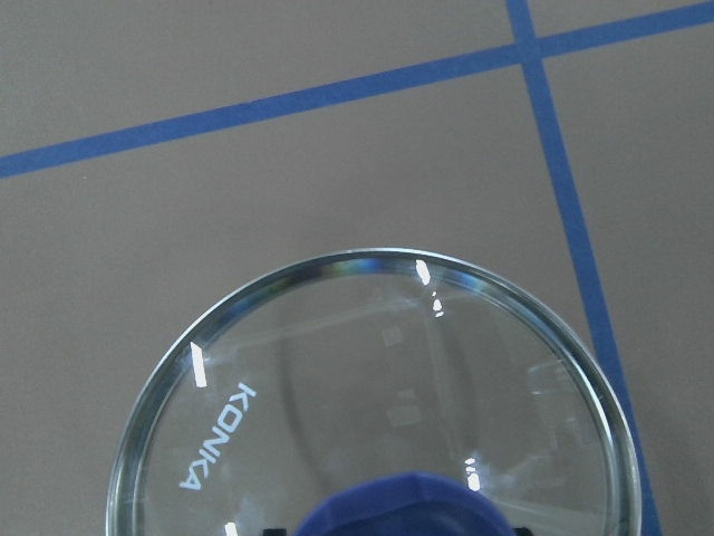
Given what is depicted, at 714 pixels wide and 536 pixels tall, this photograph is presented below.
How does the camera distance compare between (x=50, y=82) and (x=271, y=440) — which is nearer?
(x=271, y=440)

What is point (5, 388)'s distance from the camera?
0.234 m

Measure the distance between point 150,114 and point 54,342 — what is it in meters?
0.113

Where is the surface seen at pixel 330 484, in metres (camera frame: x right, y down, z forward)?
(-0.011, 0.089, 0.217)

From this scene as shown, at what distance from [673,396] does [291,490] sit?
17.4 cm

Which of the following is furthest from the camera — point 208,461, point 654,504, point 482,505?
point 654,504

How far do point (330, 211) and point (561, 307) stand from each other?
0.114 meters

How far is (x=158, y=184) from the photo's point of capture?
237 mm

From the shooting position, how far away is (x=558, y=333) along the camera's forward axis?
0.187m

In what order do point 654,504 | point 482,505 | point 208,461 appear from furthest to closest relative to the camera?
point 654,504, point 208,461, point 482,505

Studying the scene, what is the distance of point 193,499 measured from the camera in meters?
0.197

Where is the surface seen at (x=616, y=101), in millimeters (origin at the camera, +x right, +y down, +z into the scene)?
(120, -78, 239)

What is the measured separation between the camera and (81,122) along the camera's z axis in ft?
0.780

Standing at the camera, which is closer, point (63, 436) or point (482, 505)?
point (482, 505)

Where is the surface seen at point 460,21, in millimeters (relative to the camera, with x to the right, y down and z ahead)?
(48, -116, 241)

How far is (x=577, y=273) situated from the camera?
235 millimetres

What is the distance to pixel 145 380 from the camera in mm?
234

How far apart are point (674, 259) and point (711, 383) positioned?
58 millimetres

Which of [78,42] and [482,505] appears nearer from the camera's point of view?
[482,505]

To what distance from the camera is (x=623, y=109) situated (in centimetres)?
23.9

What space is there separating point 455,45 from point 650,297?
146 mm

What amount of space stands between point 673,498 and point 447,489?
14.4 centimetres

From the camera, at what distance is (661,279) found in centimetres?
23.6
